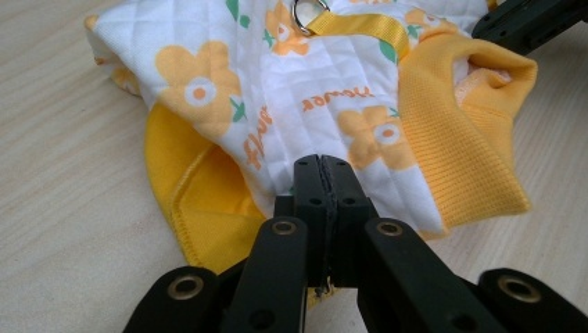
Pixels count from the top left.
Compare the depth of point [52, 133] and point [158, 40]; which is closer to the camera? point [158, 40]
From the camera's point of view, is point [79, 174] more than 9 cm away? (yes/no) yes
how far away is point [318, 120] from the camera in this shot 10.9 cm
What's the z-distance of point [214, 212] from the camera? 9.6 cm
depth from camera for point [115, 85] 13.6 cm
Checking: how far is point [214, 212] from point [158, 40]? 5.4 cm
